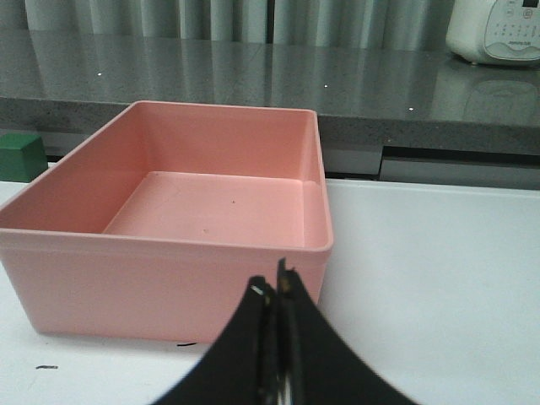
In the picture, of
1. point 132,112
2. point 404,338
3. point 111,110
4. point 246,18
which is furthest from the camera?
point 246,18

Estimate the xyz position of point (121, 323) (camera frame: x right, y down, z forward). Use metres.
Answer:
(-0.110, 0.098, 0.315)

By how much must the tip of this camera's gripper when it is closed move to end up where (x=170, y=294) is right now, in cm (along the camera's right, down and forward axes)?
(-7.1, 4.1, 17.9)

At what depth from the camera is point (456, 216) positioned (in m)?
0.516

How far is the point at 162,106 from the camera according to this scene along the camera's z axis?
54.8 cm

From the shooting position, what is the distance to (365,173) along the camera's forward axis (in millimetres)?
605

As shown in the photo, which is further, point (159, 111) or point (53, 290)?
point (159, 111)

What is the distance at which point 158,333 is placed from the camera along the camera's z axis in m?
0.319

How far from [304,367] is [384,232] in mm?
427

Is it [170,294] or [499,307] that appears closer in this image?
[170,294]

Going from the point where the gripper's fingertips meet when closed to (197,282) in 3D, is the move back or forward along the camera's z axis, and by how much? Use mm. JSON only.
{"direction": "forward", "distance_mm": 171}

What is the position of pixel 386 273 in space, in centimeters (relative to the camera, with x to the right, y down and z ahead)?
(11.8, 8.0, 41.3)

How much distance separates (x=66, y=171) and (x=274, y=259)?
0.734 ft

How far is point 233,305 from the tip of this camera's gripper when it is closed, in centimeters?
18.9

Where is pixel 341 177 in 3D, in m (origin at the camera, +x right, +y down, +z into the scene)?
(0.109, -0.022, 0.613)

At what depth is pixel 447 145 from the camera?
565mm

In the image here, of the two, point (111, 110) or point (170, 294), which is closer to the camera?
point (170, 294)

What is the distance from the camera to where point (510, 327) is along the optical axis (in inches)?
13.95

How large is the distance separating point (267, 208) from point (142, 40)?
747 millimetres

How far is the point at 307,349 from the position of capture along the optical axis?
0.251 ft

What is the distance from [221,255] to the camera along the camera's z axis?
274 millimetres

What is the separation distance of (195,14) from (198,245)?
3.323 ft

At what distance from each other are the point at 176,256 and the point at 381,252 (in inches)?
9.74

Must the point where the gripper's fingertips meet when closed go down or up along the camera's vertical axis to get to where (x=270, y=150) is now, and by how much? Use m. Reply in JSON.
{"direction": "up", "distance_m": 0.089}

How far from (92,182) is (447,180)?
1.547 feet

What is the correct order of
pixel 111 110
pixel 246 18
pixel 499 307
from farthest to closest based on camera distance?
1. pixel 246 18
2. pixel 111 110
3. pixel 499 307

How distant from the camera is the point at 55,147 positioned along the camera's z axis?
0.607m
